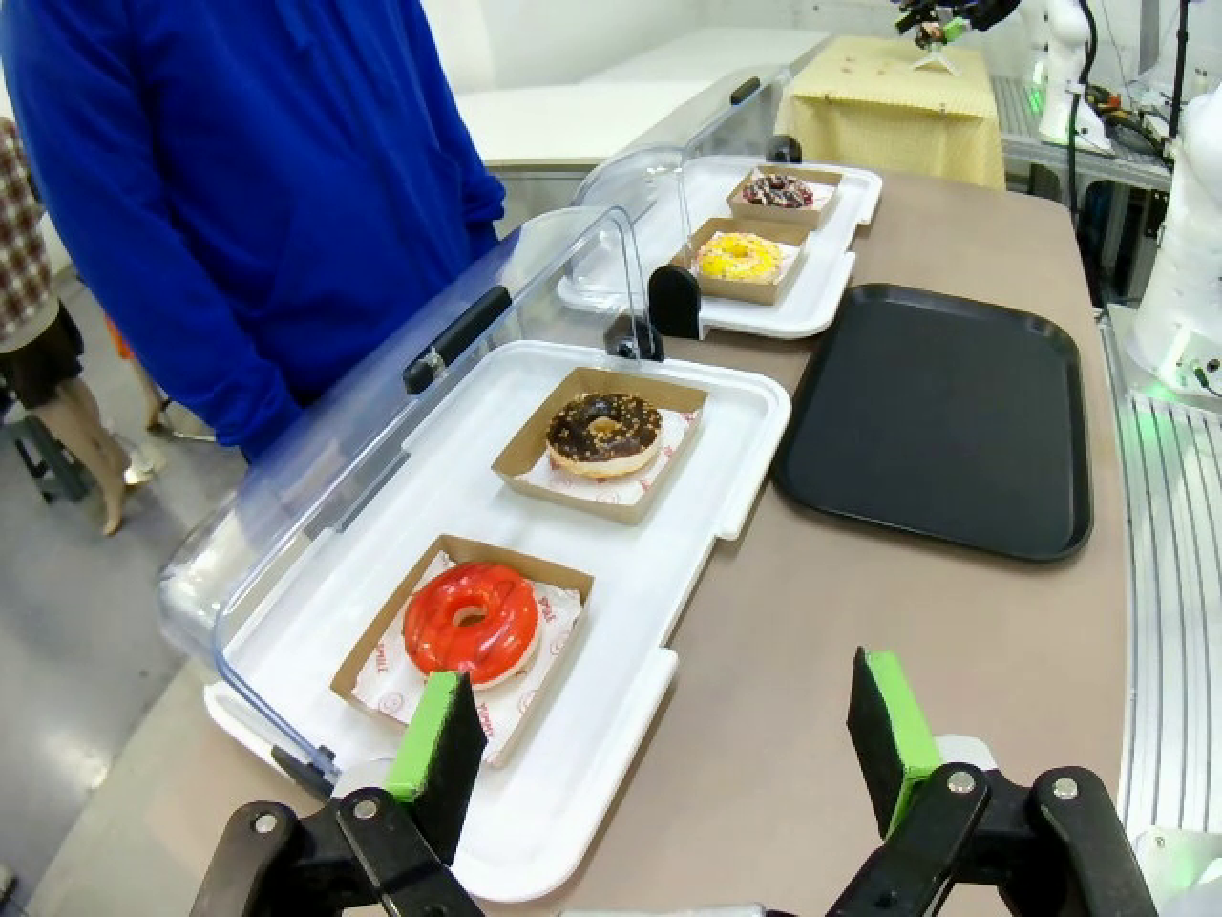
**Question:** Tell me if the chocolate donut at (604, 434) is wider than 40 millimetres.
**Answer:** yes

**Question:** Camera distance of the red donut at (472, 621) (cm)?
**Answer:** 43.8 centimetres

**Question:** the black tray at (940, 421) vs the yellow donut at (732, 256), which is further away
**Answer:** the yellow donut

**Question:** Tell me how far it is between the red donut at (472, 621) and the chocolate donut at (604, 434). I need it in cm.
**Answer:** 19.5 centimetres

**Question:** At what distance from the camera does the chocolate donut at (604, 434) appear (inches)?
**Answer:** 22.0 inches

